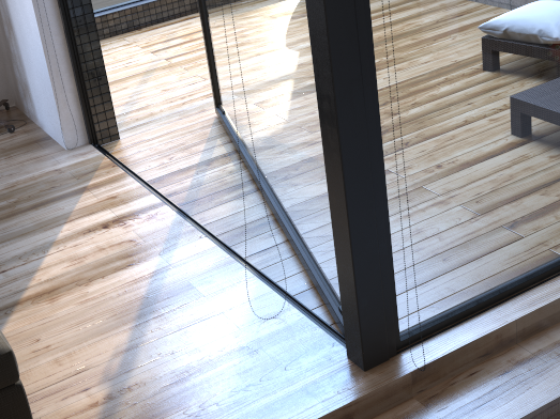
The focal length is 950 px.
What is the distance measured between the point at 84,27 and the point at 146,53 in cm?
172

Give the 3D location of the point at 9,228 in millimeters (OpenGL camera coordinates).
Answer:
(-1249, -87, -4331)

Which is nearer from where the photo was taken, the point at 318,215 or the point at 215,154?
the point at 318,215

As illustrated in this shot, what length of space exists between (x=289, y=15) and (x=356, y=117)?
541 millimetres

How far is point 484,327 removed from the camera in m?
3.23

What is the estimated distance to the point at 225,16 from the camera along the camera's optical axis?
4370mm

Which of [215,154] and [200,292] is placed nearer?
[200,292]

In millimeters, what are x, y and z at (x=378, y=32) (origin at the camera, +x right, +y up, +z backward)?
(283, 509, -2717)

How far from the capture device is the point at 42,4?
474cm

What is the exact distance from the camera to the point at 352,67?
2664mm

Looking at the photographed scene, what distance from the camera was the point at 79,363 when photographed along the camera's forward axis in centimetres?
332

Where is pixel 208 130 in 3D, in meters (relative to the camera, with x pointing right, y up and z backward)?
(-0.39, 0.43, -5.18)

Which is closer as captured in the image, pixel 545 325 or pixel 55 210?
pixel 545 325

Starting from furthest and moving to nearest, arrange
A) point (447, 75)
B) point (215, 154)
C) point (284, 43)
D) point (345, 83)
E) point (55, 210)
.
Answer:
point (215, 154), point (55, 210), point (284, 43), point (447, 75), point (345, 83)

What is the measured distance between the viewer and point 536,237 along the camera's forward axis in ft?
11.1

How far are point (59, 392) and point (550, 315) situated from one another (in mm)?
1690

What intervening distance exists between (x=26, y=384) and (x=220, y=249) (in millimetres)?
1010

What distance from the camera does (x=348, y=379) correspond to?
307 centimetres

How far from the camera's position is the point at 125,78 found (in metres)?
6.18

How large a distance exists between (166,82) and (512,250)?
3.21 m

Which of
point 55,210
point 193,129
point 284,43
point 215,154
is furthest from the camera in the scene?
point 193,129

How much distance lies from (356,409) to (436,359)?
32 cm

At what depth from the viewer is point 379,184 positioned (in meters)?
2.87
